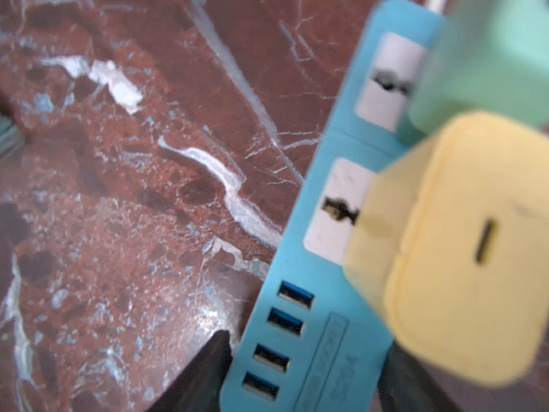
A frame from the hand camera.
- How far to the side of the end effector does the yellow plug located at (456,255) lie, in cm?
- Measured sideways from the fingers, the position of the yellow plug located at (456,255) is 2.7 cm right.
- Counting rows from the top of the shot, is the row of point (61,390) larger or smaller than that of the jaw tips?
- The row number is larger for point (61,390).
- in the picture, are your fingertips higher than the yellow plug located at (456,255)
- No.
